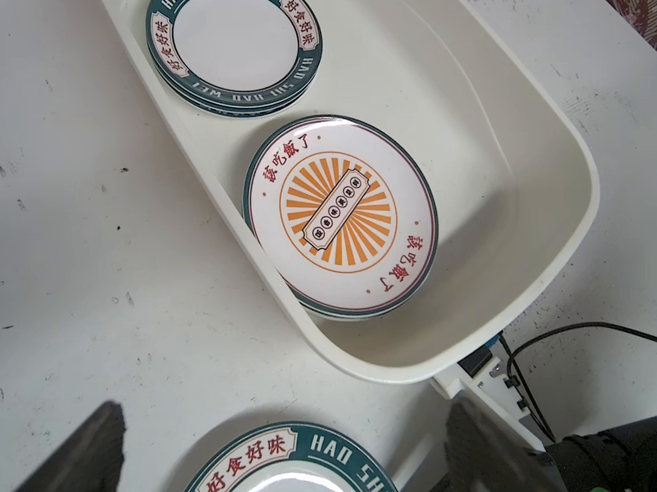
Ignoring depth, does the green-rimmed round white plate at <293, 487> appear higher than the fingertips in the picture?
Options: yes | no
no

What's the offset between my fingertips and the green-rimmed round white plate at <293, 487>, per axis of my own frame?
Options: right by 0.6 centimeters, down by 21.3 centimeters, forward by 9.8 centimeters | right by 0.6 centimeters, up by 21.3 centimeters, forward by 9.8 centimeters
right by 0.6 centimeters, down by 21.3 centimeters, forward by 9.8 centimeters

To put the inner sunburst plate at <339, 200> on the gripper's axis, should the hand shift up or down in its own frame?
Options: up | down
down

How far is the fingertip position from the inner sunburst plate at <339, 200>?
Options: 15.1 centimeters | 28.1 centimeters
28.1 centimeters

